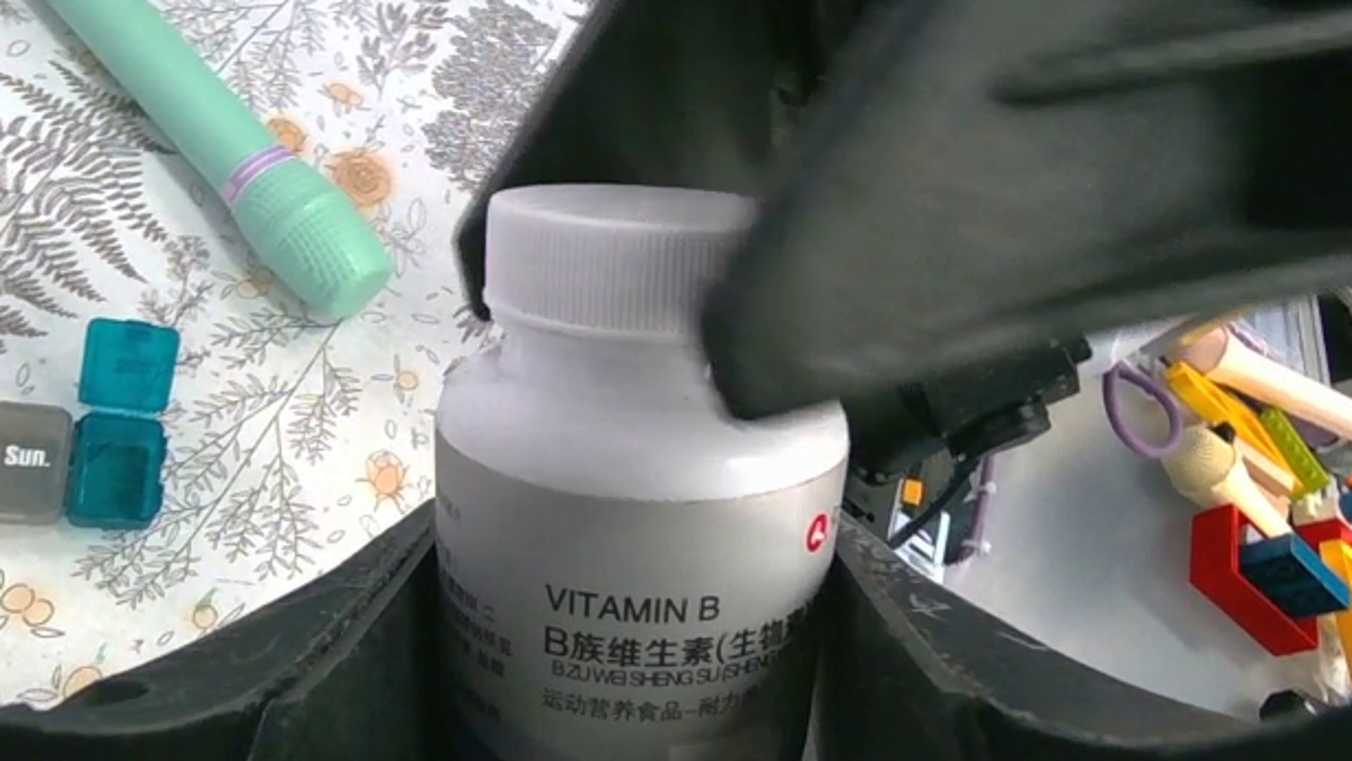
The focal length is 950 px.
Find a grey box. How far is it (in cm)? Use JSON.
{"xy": [20, 462], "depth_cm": 31.0}
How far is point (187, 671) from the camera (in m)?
0.08
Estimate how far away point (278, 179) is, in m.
0.39
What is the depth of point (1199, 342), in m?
0.77
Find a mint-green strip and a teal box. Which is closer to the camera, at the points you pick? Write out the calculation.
Mint-green strip: at (179, 95), depth ≈ 39.3 cm
Teal box: at (117, 469), depth ≈ 32.8 cm
Compare the depths: 32.8 < 39.3
Closer to the camera: teal box
